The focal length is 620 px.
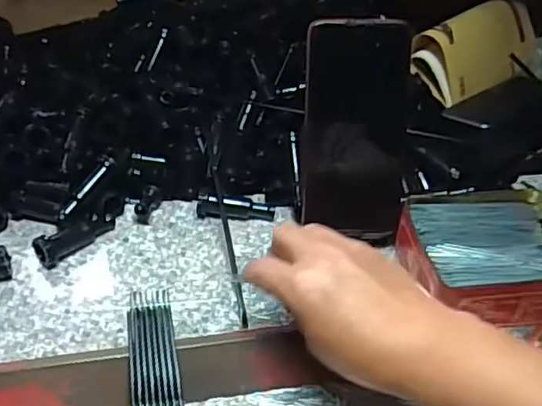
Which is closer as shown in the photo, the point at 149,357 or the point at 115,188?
the point at 149,357

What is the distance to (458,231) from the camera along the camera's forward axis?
49.6cm

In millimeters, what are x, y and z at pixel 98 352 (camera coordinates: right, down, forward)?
(-120, 104, 429)

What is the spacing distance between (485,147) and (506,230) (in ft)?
0.247

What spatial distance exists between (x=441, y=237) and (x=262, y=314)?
153 mm

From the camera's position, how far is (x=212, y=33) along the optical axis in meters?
0.609

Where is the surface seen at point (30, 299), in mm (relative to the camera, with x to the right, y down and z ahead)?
(-181, 73, 464)

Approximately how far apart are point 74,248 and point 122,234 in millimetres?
41

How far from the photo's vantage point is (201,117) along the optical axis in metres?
0.565

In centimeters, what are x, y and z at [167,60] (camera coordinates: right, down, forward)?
(-10.2, -14.0, 60.4)

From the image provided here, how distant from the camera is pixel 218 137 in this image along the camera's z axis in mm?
557

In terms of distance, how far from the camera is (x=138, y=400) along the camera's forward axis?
1.231ft

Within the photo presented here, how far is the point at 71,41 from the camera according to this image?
0.648 m

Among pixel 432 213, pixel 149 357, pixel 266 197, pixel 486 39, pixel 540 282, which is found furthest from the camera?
pixel 486 39

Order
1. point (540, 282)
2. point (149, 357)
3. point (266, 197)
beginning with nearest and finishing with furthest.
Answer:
1. point (149, 357)
2. point (540, 282)
3. point (266, 197)

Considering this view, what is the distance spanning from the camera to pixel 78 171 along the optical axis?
1.733 ft

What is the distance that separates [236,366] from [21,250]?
212 mm

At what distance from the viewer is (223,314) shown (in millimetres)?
461

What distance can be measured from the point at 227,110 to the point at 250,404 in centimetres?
28.6

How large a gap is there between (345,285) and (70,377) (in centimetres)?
18.5

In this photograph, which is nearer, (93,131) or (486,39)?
(93,131)

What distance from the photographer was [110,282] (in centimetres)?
47.9

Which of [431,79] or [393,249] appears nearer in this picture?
[393,249]
